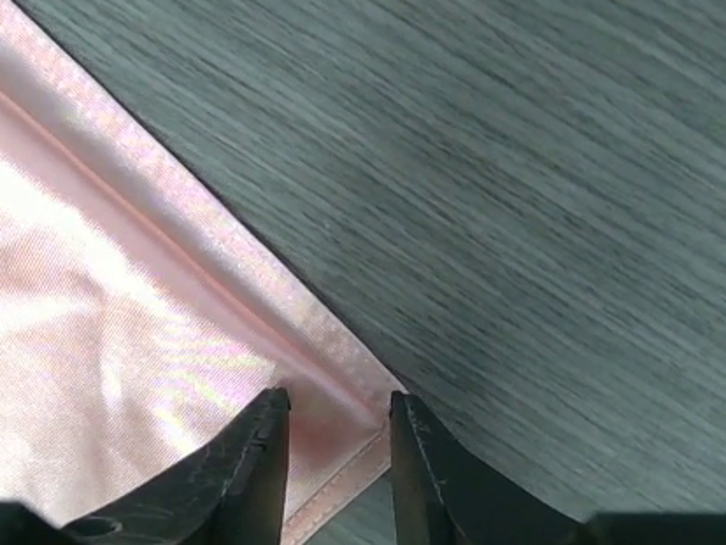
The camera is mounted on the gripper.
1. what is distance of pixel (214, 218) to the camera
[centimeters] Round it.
15 cm
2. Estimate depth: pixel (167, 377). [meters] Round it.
0.16 m
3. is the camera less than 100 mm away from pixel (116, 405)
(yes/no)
no
